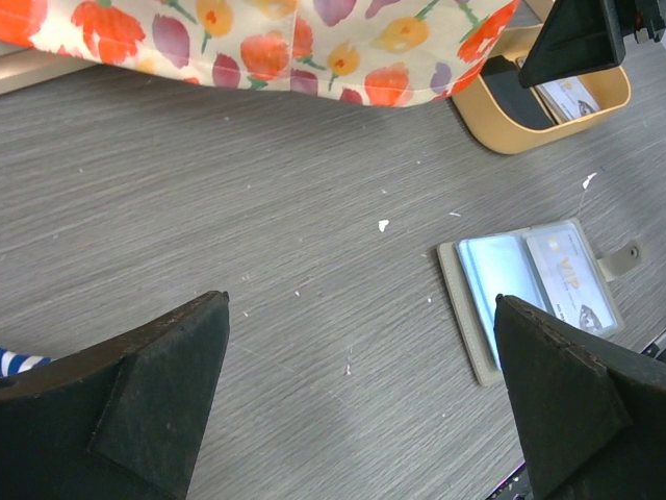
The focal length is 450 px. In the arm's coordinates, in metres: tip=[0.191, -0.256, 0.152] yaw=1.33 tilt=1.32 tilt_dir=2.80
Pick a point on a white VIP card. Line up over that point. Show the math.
White VIP card: pixel (578, 301)
Where the gripper would land: (275, 373)
Gap right in the image ~ 0.233 m
Gap up in the image ~ 0.069 m
Image right, in the arm's axes = (cos(yaw), sin(yaw)) = (cos(1.33), sin(1.33)) = (0.238, 0.971)
Image up, in the arm's axes = (-sin(yaw), cos(yaw)) = (-0.971, 0.238)
Move = gap right * image right + gap up * image up = 0.233 * (0.238, 0.971) + 0.069 * (-0.971, 0.238) = (-0.012, 0.243) m
Target = tip + move = (0.191, -0.256) + (-0.012, 0.243) = (0.179, -0.013) m
Length of the move = sqrt((-0.012)**2 + 0.243**2) = 0.243 m
Lined up already (within 0.02 m)? 0.243 >= 0.02, so no
